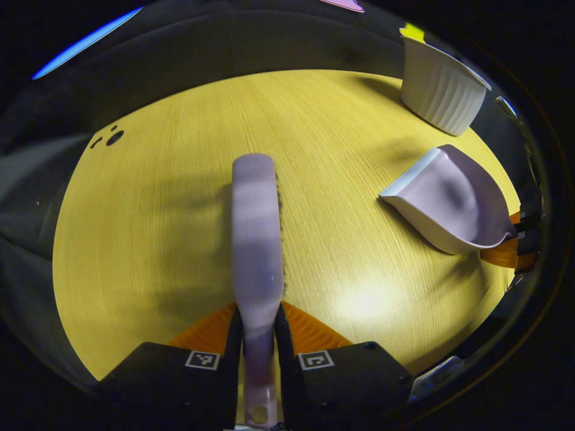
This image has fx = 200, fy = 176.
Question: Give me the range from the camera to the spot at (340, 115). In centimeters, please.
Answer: 25.4 cm

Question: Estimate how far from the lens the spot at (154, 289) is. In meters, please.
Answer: 0.145 m

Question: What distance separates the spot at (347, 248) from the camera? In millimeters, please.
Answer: 169 mm

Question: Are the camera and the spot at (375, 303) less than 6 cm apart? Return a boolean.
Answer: False

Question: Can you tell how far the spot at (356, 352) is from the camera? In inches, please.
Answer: 2.6 in

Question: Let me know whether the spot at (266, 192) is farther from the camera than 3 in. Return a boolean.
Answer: True

